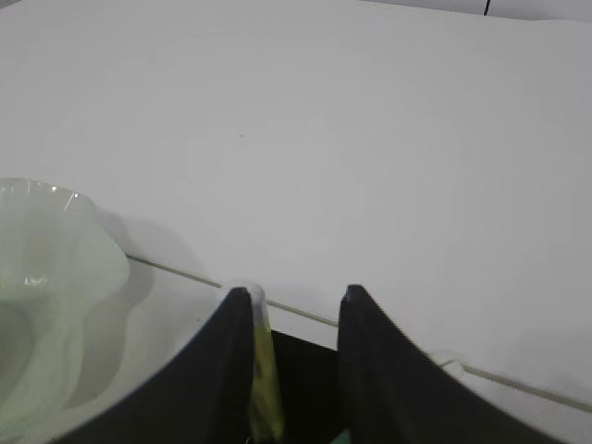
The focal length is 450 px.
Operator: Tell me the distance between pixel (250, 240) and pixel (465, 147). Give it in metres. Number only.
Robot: 0.219
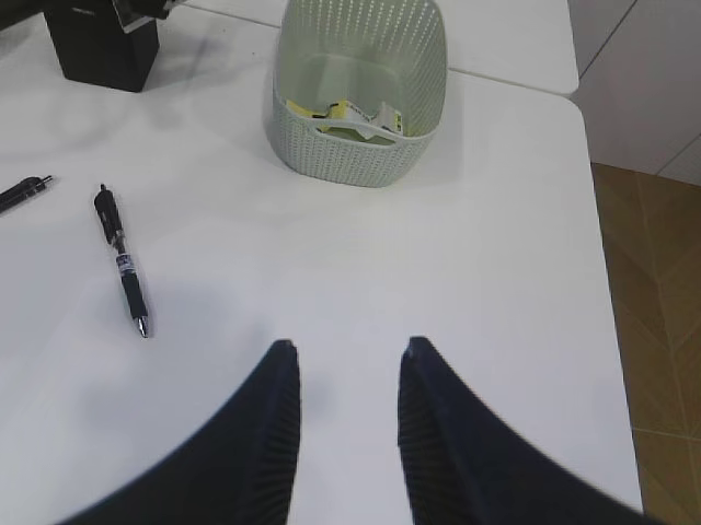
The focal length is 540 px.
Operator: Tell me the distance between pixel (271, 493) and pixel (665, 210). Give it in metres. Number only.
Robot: 1.786
